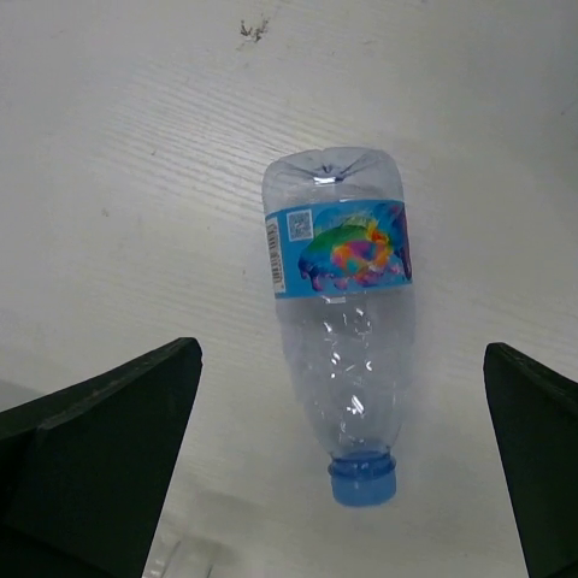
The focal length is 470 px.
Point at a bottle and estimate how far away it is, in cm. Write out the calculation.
Location: (335, 217)
Opposite edges: (328, 150), (367, 505)
Size in the image = sqrt((367 - 328)**2 + (505 - 150)**2) = 357 px
Real size ~ 16.0 cm
Depth = focal length * real size / size in the image = 470 * 16.0 / 357 = 21.1 cm
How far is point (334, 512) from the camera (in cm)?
25.2
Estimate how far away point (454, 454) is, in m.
0.256
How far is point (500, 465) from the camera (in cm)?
25.7
